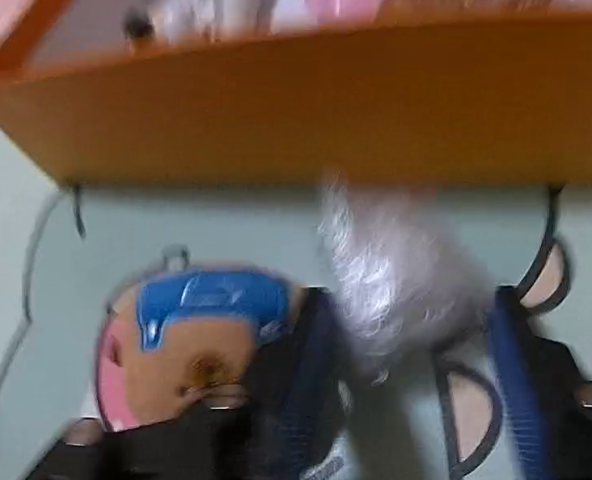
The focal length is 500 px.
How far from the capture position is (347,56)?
10.2 centimetres

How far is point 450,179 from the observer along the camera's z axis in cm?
13.7

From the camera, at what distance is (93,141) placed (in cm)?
17.1

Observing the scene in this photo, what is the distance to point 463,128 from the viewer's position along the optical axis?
0.377ft

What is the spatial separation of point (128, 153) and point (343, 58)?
0.099 meters

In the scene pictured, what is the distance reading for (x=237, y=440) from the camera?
0.257 ft

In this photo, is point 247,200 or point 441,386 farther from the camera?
point 247,200

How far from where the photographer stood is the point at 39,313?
18.7 cm

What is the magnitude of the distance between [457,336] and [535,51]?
75 mm

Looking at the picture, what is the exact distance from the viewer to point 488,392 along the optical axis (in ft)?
0.378

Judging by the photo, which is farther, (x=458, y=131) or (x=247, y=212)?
(x=247, y=212)

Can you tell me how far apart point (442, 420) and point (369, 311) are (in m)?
0.038

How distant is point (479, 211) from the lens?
139mm

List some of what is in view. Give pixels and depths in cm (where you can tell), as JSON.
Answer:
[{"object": "box", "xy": [330, 101], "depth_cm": 11.7}, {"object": "bear", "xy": [192, 335], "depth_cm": 11.7}, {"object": "crumpled clear plastic bag", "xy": [395, 263]}]

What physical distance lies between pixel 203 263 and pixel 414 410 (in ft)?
0.277

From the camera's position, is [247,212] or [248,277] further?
[247,212]

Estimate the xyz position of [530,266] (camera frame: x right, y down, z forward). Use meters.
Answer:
(0.064, 0.009, 0.126)

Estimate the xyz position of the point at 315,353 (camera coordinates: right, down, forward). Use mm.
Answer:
(3, 23, 100)
